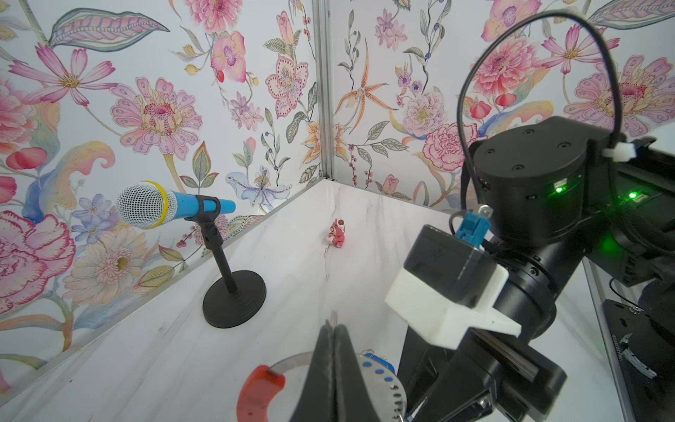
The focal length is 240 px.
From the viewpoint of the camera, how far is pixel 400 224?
2.071 feet

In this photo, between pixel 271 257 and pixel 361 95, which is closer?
pixel 271 257

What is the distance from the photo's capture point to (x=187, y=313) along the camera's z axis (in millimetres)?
439

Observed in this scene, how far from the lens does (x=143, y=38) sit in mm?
406

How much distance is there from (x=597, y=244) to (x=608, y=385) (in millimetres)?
306

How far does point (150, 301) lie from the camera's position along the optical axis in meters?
0.47

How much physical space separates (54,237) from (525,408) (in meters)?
0.61

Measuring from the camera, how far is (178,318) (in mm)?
432

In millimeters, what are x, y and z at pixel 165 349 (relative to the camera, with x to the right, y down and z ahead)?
(-274, 221, 386)

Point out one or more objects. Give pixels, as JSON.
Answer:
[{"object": "red sleeve", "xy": [257, 387]}]

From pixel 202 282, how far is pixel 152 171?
23.2cm

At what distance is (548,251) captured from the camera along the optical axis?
0.18 meters

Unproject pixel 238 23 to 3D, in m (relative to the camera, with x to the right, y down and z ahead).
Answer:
(-0.213, -0.381, 0.530)

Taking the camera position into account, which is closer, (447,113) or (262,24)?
(262,24)

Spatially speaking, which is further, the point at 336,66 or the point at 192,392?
the point at 336,66

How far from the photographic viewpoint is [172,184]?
1.659 feet

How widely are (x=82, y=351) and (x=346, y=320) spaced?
43.9 centimetres

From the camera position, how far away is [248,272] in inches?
19.48
